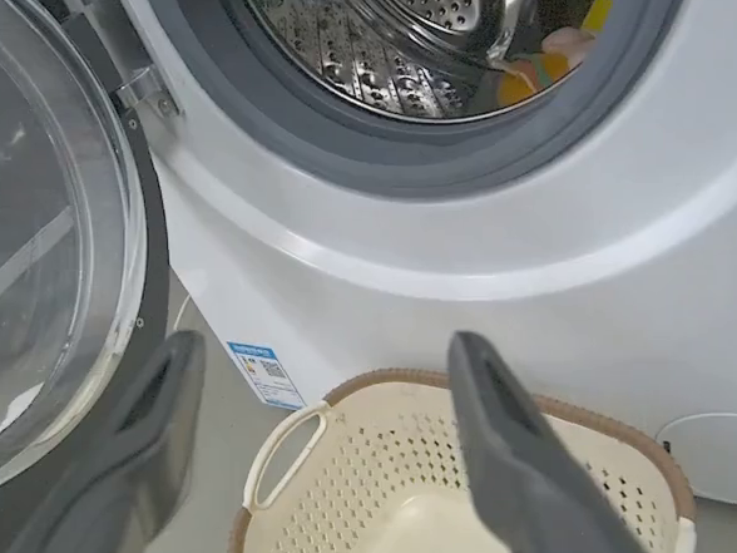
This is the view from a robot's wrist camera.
Depth of the surface at (x=664, y=294) from the viewer?
A: 201 mm
B: 389 mm
=> B: 389 mm
Find the depth of the surface at (x=436, y=179).
A: 881 mm
B: 430 mm
=> B: 430 mm
Distance of the surface at (x=733, y=390) from the lens?
A: 416 mm
B: 1862 mm
C: 880 mm
=> A: 416 mm
